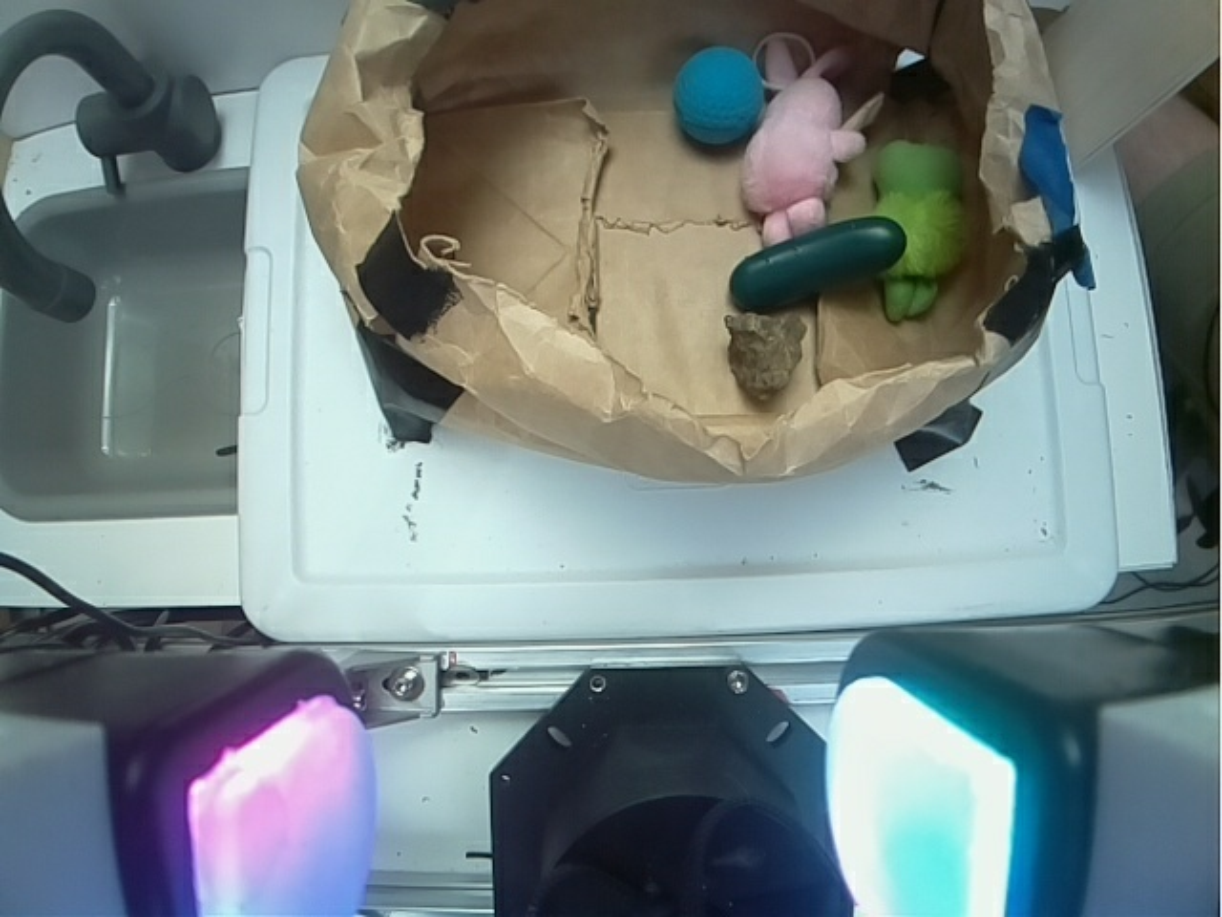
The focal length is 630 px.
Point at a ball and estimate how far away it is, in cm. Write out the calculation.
Location: (720, 92)
Opposite edges: (718, 46), (718, 148)
Span in pixels = 148 - 46 = 102 px
Physical span ≈ 4.2 cm
Distance from the camera = focal length · physical span / span in pixels = 630 · 4.2 / 102 = 25.9 cm
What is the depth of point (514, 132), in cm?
29.5
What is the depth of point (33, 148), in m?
0.333
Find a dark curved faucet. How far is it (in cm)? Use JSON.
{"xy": [96, 104], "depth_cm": 28.3}
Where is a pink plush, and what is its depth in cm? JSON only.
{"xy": [799, 144], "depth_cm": 25.9}
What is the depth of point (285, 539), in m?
0.289
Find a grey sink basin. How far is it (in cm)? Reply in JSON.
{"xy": [117, 363], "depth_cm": 37.8}
